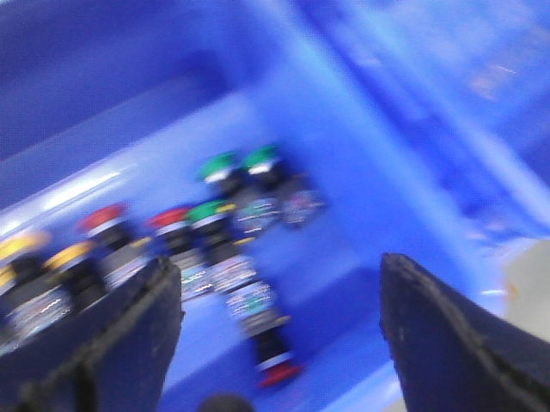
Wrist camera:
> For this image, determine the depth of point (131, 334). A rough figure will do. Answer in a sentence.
It's 85 mm away.
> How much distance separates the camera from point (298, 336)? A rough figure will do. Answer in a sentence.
It's roughly 359 mm from the lens.
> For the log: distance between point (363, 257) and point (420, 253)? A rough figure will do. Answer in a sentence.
The distance is about 97 mm.
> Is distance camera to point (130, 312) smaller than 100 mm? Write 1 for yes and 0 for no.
1
